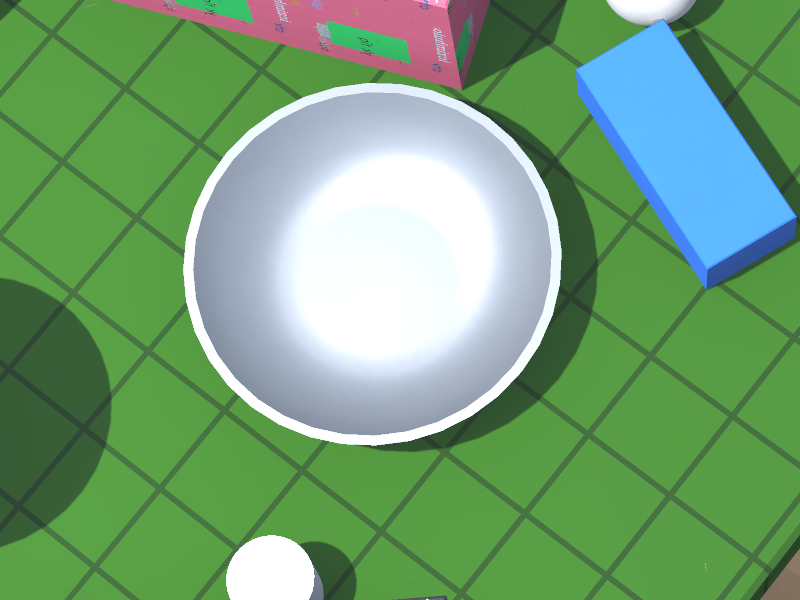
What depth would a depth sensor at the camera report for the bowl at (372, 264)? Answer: Somewhere near 36.1 inches.
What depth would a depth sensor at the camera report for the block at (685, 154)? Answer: Around 35.4 inches.
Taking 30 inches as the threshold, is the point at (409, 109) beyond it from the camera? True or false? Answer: true
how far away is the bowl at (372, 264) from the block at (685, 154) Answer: I'd say 4.0 inches.
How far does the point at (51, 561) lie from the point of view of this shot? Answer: Depth: 35.5 inches.
